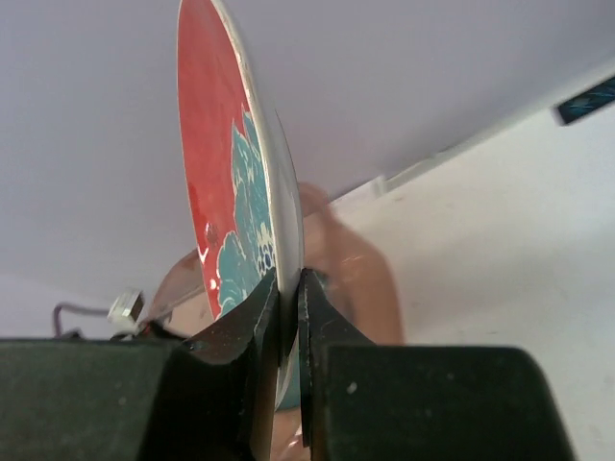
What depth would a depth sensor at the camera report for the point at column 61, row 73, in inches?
approximately 16.3 inches
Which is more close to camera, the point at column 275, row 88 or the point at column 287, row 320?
the point at column 287, row 320
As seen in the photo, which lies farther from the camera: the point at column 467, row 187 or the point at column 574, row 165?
the point at column 467, row 187
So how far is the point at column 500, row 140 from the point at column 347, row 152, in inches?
approximately 7.6 inches
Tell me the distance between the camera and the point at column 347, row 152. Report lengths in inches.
approximately 20.6 inches
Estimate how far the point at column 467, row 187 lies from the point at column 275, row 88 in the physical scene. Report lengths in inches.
approximately 10.4 inches
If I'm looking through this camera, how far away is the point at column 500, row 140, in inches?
approximately 18.2 inches
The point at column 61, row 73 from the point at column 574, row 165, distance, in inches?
approximately 22.1 inches
